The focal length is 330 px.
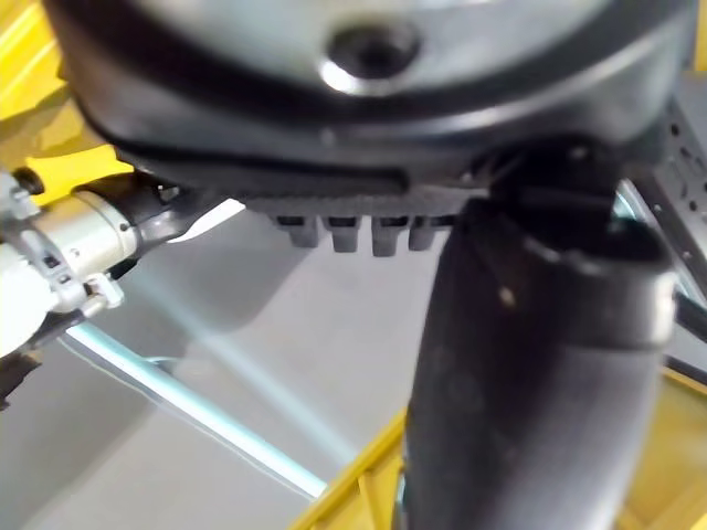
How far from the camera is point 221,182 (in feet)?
0.20

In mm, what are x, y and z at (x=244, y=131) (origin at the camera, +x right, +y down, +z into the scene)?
(-19, -23, 50)

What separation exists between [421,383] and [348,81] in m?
0.06

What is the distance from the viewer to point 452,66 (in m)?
0.04

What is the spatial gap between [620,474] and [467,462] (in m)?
0.02

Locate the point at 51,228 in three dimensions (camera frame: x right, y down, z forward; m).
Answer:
(-0.217, -0.039, 0.224)

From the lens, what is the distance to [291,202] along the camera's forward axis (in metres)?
0.07

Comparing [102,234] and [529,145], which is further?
[102,234]

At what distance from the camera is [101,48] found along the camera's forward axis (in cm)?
4.3

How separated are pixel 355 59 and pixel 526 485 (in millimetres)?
67

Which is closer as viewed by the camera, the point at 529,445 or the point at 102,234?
the point at 529,445

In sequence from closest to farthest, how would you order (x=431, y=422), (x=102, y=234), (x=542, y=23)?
(x=542, y=23), (x=431, y=422), (x=102, y=234)

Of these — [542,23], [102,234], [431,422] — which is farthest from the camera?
[102,234]

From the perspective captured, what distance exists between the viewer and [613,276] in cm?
4.3

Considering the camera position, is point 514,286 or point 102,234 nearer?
point 514,286

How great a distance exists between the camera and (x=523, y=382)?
0.05 meters

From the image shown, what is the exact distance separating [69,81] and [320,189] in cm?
4.1

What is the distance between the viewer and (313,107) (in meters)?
0.05

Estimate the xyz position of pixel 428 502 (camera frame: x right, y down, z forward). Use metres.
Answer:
(0.012, 0.044, 0.068)

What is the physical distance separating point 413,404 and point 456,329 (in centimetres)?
2.3

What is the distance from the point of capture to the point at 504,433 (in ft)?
0.17

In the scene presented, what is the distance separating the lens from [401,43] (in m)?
0.04

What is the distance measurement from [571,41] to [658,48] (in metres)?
0.01
